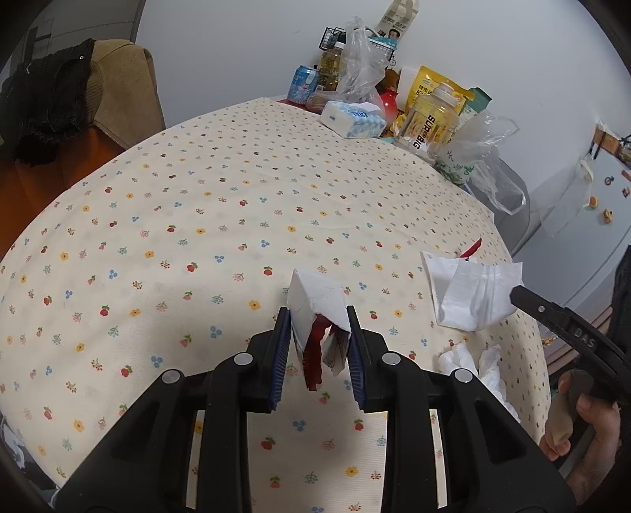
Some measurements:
Now find how far the white-and-red wrapper at 317,315 is from the spot at 313,246.
(A) 65 millimeters (B) 130 millimeters

(B) 130 millimeters

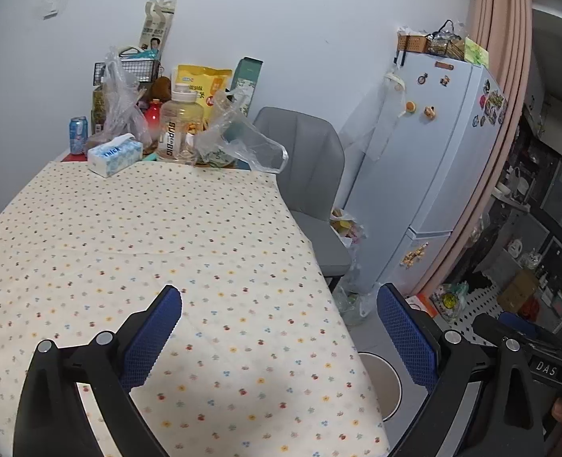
Now find how far the table at 138,250 is from the large bottle at 180,128.
(A) 562 millimeters (B) 353 millimeters

(B) 353 millimeters

